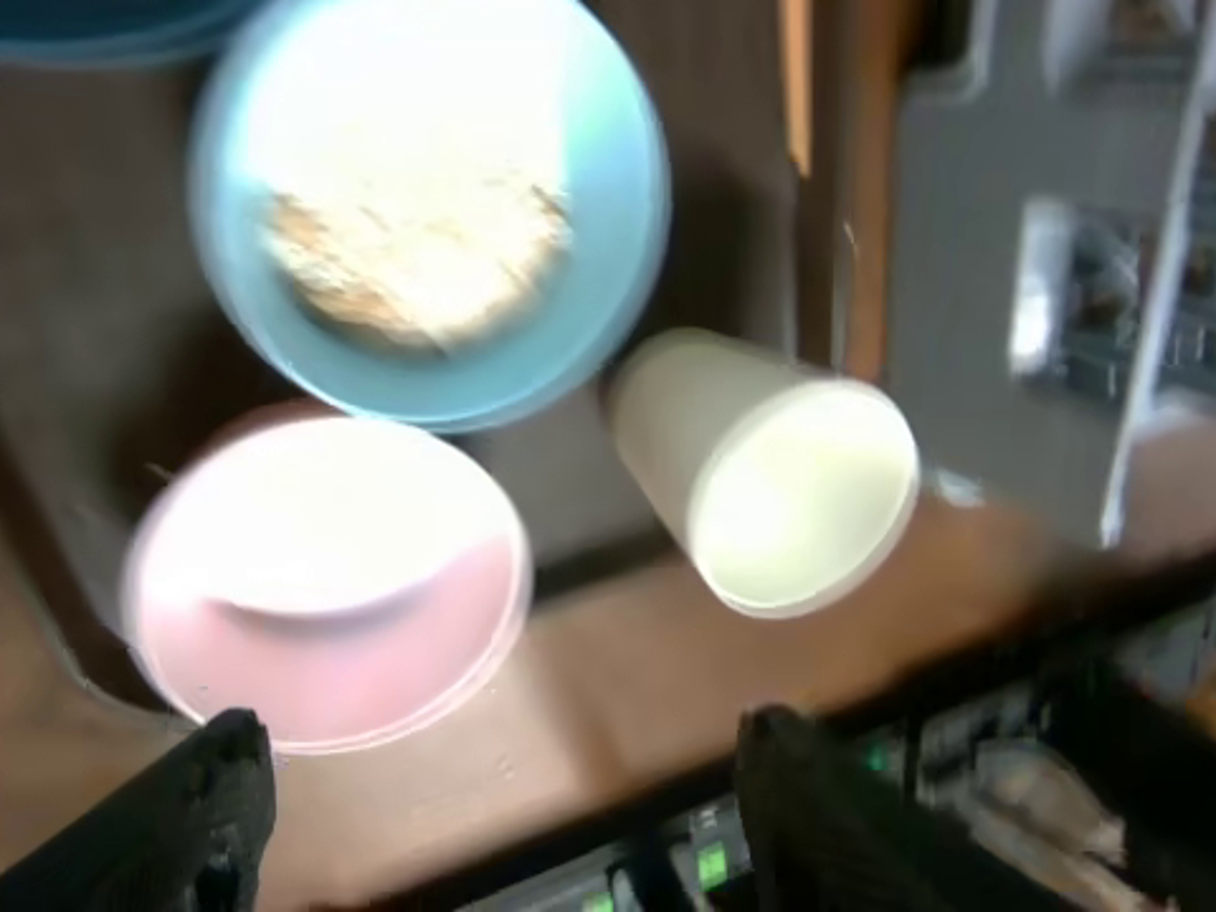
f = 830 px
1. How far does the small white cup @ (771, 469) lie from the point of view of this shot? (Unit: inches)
10.7in
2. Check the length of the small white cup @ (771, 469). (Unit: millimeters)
103mm
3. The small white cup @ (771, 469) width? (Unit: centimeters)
7.0cm
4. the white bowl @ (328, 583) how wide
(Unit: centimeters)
12.0cm
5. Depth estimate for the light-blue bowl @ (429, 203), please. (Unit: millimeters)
241mm
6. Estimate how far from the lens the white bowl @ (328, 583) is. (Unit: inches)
11.7in
